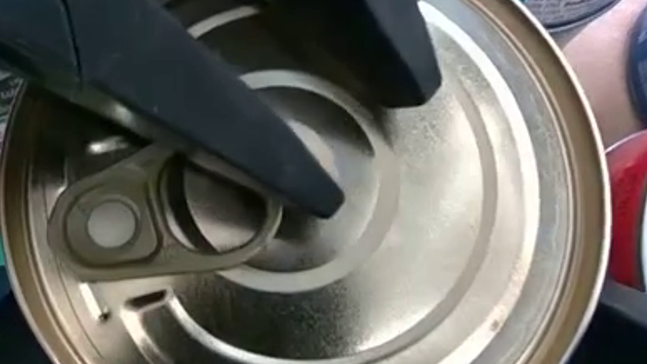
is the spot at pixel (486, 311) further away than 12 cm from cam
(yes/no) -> No
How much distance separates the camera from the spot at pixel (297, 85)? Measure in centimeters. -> 8.8 cm
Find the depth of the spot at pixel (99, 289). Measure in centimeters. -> 7.5 cm
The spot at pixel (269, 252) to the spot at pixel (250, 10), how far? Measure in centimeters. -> 4.1 cm
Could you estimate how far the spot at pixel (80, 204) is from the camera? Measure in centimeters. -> 7.4 cm
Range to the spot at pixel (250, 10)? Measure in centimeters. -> 9.1 cm
